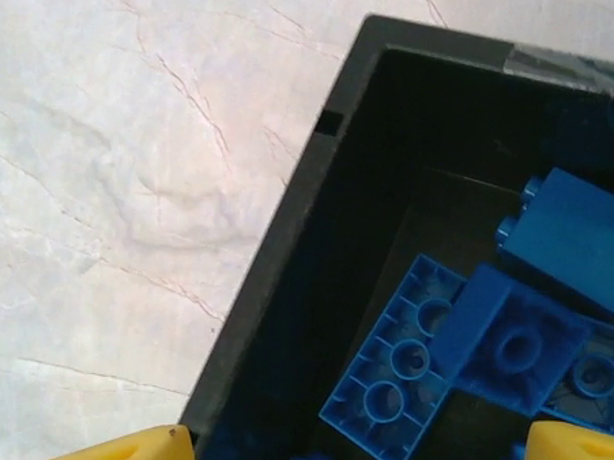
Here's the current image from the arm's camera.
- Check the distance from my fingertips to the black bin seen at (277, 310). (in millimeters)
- 55mm
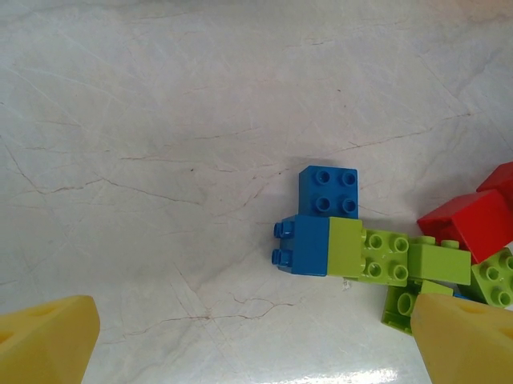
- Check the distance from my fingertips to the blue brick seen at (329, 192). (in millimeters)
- 110mm
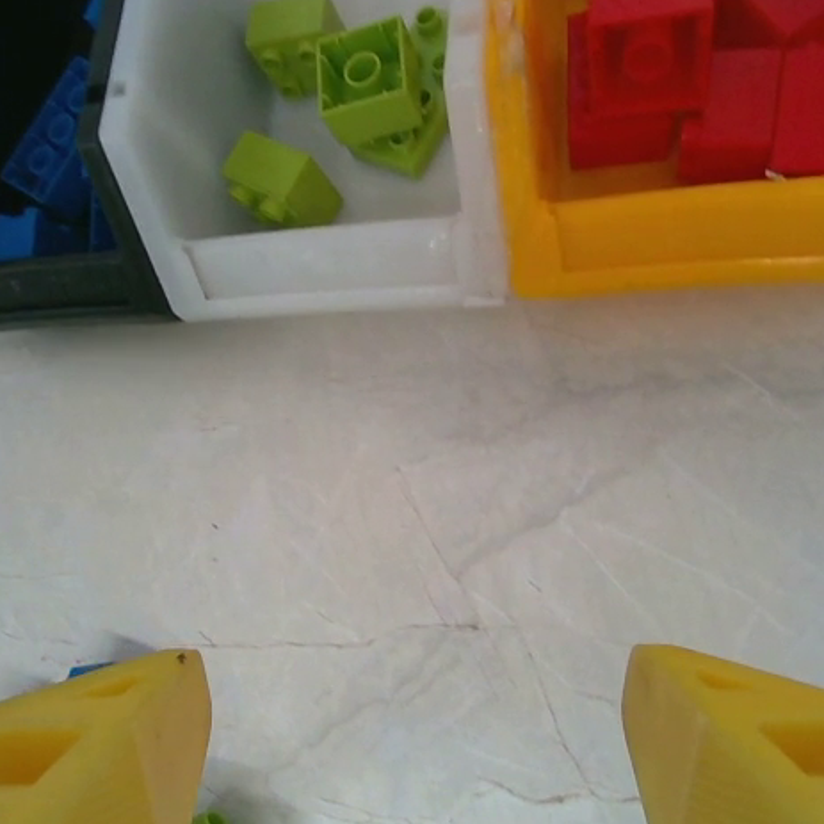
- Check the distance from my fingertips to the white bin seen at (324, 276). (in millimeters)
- 158mm
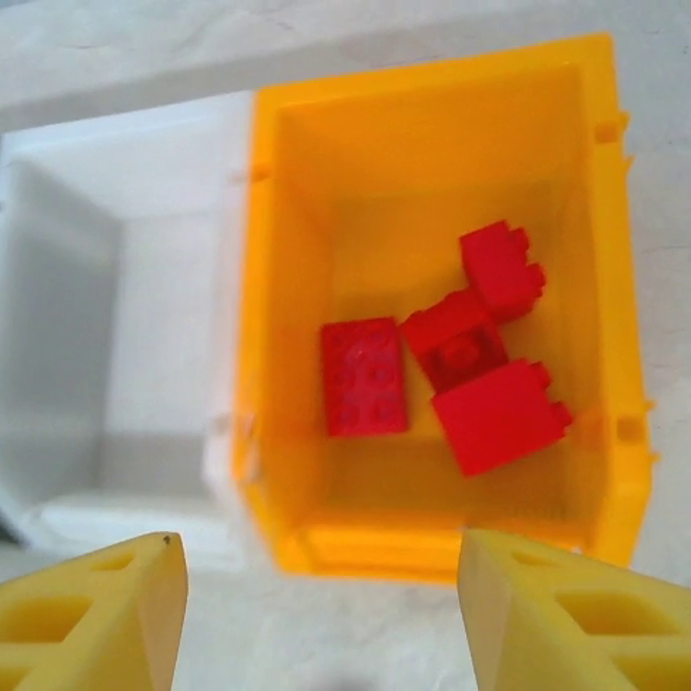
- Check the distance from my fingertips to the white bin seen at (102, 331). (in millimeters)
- 228mm
